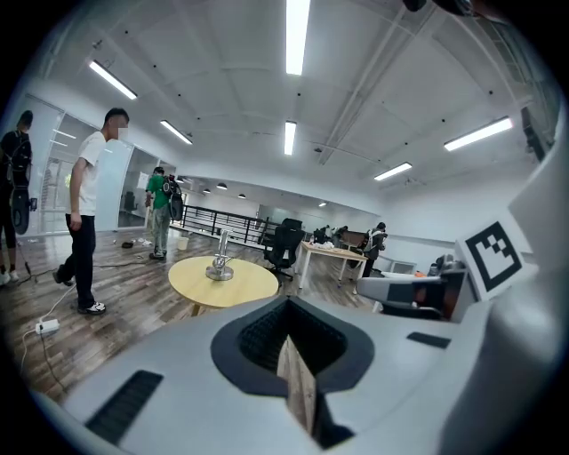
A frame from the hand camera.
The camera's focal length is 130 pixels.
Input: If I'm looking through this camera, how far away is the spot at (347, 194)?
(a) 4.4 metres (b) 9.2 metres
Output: a
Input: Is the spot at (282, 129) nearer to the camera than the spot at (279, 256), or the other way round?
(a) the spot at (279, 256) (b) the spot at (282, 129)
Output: a
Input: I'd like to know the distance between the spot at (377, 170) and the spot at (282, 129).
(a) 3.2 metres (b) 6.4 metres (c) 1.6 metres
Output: a
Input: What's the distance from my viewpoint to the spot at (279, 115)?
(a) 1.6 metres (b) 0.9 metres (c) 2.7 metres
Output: c
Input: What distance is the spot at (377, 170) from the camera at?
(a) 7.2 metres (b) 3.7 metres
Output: b
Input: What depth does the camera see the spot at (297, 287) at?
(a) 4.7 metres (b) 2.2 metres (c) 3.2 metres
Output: b
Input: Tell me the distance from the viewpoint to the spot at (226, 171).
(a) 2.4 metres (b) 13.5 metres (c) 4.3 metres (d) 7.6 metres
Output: c
